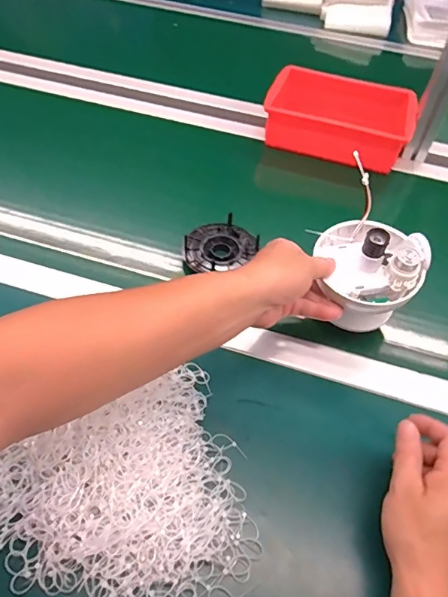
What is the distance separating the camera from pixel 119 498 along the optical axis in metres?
0.372

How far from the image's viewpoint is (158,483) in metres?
0.380

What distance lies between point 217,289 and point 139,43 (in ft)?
3.908

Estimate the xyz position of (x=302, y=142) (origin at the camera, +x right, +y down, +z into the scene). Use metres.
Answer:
(0.136, -0.270, 0.759)

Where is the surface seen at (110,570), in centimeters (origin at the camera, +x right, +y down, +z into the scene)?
(-9.1, 21.8, 35.2)

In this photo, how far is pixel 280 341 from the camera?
54.7 centimetres

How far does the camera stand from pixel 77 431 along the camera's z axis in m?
0.404

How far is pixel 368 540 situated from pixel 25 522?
0.974 feet

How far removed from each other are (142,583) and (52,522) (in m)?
0.089

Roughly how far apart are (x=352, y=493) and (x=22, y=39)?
153.4cm

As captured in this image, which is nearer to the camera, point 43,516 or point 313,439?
point 43,516

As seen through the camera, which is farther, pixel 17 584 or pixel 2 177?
pixel 2 177

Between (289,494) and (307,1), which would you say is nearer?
(289,494)

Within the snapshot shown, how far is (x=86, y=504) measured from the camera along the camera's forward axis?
1.212 ft

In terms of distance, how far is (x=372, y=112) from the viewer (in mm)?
822

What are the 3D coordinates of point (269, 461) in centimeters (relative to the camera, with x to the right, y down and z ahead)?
(4.5, 15.9, 42.9)

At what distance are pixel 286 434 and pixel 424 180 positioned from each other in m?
0.552

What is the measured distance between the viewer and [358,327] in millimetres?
508

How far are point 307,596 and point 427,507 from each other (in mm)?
123

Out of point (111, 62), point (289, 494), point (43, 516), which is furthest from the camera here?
point (111, 62)

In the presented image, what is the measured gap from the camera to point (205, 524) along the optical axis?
1.232ft

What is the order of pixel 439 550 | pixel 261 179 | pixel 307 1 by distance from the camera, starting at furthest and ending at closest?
pixel 307 1 → pixel 261 179 → pixel 439 550

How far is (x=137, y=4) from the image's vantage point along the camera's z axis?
124.2 cm
